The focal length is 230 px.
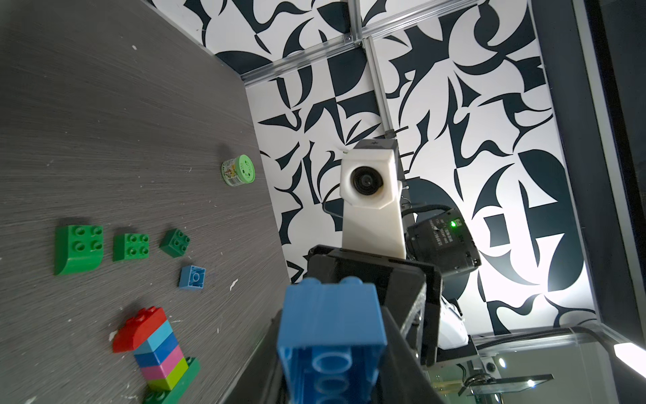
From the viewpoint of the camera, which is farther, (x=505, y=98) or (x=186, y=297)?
(x=505, y=98)

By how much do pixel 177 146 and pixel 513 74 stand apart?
944 millimetres

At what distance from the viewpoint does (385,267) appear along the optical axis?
154 mm

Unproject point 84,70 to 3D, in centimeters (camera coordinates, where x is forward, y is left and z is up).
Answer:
(30.9, 33.6, 15.9)

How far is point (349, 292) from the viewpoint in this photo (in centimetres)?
7.4

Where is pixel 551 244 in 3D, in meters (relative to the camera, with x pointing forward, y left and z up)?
(0.706, -0.699, -0.148)

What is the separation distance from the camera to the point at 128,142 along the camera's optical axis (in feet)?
1.137

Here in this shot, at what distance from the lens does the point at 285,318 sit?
0.067 m

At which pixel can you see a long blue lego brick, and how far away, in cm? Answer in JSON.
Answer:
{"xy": [328, 314], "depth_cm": 6.8}

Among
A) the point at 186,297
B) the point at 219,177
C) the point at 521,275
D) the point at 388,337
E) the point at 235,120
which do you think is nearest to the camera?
the point at 388,337

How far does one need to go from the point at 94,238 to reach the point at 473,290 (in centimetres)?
93.6

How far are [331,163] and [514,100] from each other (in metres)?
0.604

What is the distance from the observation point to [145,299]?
32.1 centimetres

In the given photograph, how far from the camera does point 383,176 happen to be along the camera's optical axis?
14.4 cm

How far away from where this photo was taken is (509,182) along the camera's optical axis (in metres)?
0.717

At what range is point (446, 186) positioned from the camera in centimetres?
74.8

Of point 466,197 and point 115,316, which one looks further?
point 466,197

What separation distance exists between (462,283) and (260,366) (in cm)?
86.4
